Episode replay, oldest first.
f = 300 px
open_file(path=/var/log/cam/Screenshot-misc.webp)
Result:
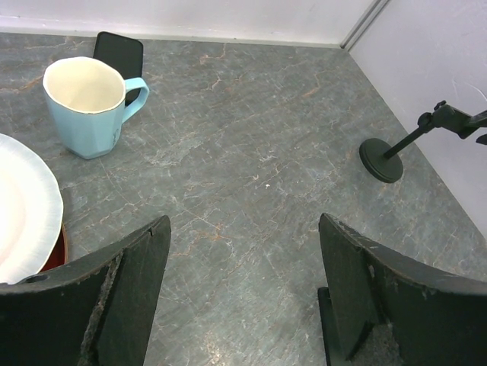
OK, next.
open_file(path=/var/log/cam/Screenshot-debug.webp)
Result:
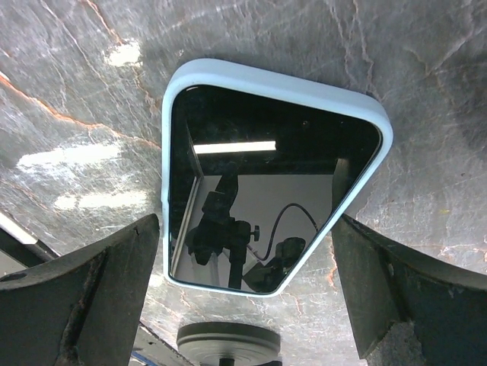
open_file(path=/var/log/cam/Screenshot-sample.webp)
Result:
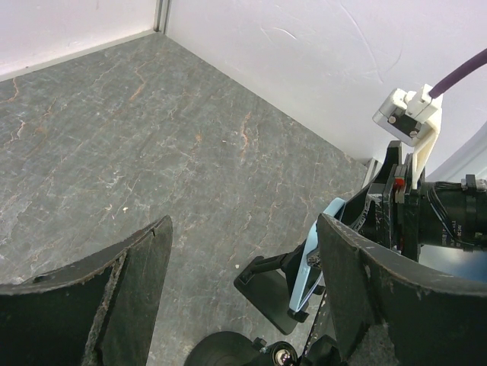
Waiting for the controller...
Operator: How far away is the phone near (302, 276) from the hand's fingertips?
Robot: approx. 209 millimetres
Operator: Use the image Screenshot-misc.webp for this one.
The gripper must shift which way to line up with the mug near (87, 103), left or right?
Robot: left
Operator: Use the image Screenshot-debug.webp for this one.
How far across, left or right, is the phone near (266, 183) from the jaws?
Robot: 9 millimetres right
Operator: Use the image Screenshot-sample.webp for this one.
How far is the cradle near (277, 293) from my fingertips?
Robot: approx. 362 millimetres
